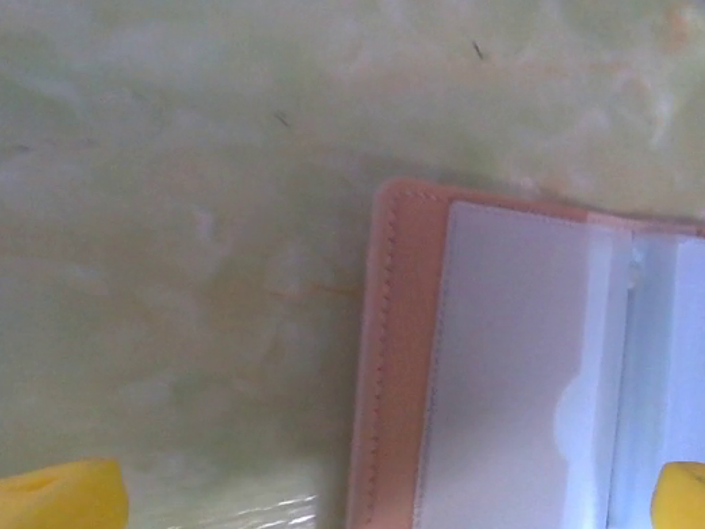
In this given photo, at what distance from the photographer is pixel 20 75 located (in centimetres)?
10.5

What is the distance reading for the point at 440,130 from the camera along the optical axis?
0.425 feet

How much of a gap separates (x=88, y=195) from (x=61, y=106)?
0.02 m

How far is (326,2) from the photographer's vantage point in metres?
0.12

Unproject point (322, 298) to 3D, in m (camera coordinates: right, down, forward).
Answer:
(-0.007, 0.008, 0.121)

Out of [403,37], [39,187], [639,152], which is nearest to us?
[39,187]

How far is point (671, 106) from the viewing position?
150 millimetres

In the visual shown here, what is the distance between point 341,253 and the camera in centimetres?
12.2

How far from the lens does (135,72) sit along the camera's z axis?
0.362ft

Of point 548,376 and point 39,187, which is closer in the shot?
point 39,187

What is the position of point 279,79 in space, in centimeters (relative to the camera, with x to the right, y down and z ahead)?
(-1.6, -4.0, 11.8)

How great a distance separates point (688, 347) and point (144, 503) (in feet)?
0.46

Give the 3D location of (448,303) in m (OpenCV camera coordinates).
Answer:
(0.022, 0.009, 0.120)

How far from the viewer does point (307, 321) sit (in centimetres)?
12.0

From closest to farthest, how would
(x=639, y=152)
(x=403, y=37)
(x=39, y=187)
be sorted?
(x=39, y=187)
(x=403, y=37)
(x=639, y=152)

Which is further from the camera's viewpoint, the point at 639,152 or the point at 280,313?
the point at 639,152

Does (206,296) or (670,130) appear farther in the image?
(670,130)

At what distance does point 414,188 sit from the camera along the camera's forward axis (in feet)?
0.37

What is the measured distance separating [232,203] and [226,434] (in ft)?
0.16

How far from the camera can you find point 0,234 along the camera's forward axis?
0.10 meters

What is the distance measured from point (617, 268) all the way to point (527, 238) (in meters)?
0.03

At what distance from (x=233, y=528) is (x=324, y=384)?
0.04 meters

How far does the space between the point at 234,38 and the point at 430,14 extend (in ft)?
0.15
